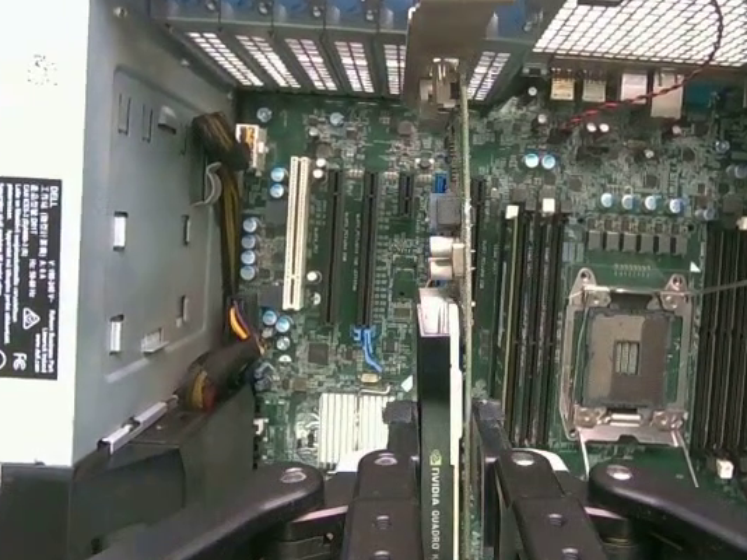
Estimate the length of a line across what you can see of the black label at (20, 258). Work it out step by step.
True size ≈ 6.4 cm
Endpoints: (20, 178), (20, 377)
Apparent size = 377 - 178 = 199 px
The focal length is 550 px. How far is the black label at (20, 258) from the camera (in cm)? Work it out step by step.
Distance from the camera = focal length * true size / apparent size = 550 * 6.4 / 199 = 17.7 cm
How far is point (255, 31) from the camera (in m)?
0.217
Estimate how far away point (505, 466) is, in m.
0.109
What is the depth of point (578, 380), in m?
0.324
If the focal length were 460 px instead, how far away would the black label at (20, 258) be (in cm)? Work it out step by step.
Distance from the camera = focal length * true size / apparent size = 460 * 6.4 / 199 = 14.8 cm
